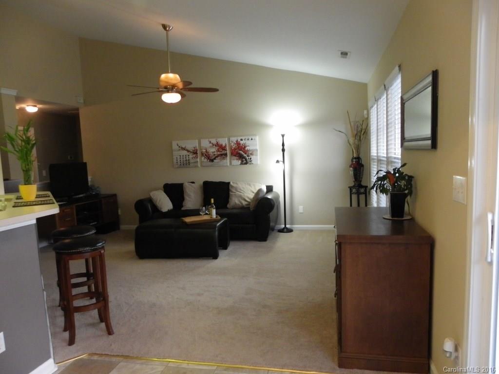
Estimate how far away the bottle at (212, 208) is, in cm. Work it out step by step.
Edges: (211, 198), (213, 218)
Real size ≈ 29.3 cm
Size in the image = √((213 − 211)² + (218 − 198)²) = 20 px
Focal length ≈ 370 px
Depth = focal length × real size ÷ size in the image = 370 × 29.3 ÷ 20 = 542.0 cm
